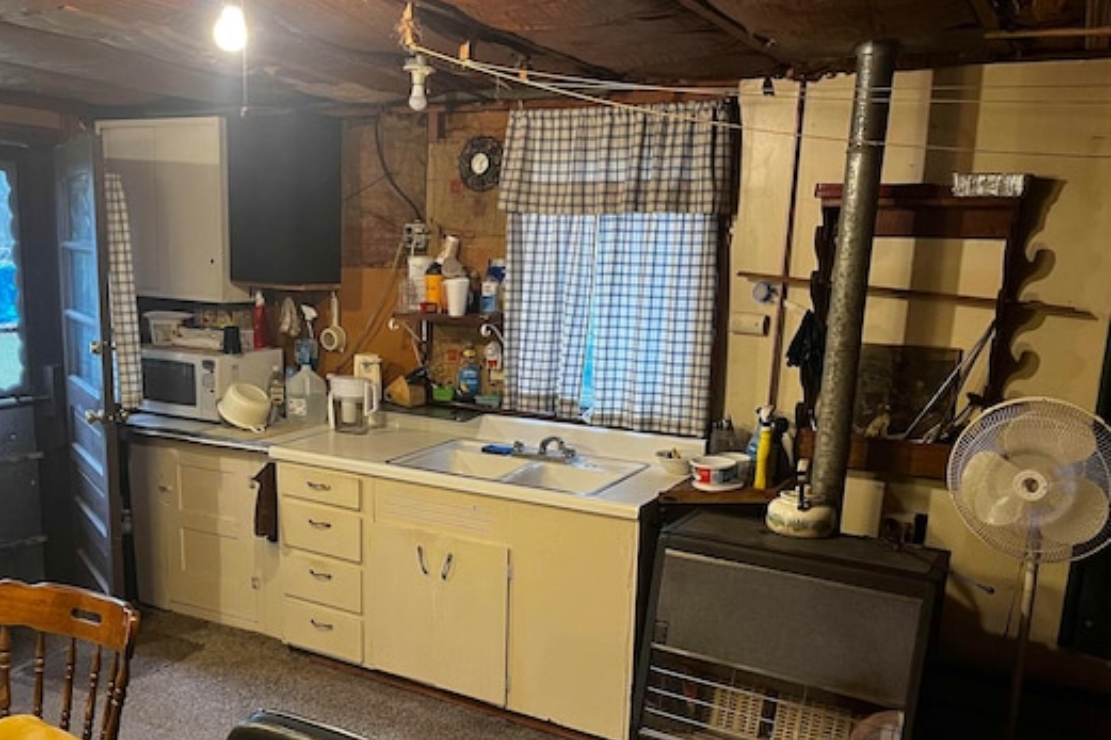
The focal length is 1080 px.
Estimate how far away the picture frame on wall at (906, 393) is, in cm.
332.0
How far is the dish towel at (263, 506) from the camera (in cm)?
406.6
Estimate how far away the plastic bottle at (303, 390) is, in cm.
457.8
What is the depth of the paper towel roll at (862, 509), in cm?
344.3
